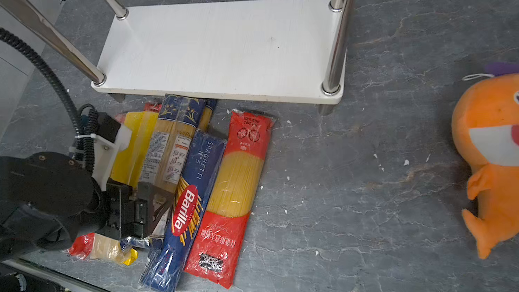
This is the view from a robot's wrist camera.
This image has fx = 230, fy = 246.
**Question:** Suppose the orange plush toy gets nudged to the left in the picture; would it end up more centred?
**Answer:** yes

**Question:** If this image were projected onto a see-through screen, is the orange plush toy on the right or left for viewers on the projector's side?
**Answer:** right

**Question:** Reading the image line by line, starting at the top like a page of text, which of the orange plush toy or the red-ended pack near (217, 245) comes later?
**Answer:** the red-ended pack

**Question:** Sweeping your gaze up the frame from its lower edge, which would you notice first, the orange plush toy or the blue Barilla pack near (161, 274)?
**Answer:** the blue Barilla pack

